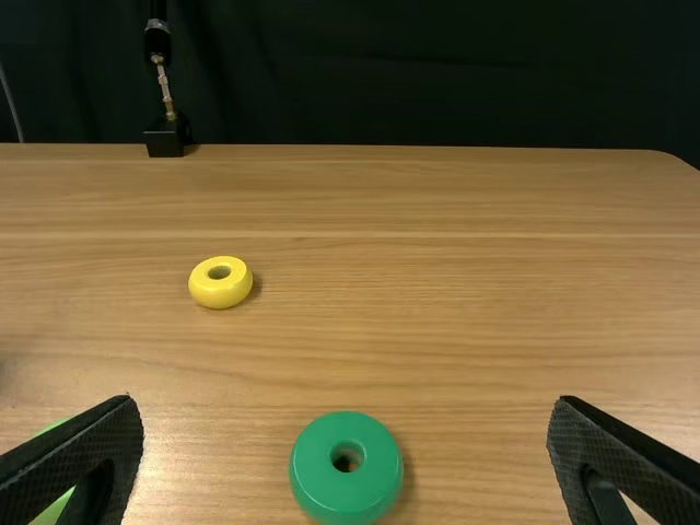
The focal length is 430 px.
point (x=166, y=136) distance to camera	54.8 centimeters.
depth to point (x=488, y=27)	59.7 centimeters.
depth reading for point (x=206, y=322)	31.9 centimeters.
distance between point (x=166, y=136) and point (x=183, y=37)	19.5 centimeters.
real distance point (x=540, y=106) to point (x=37, y=220)	68.6 centimeters.
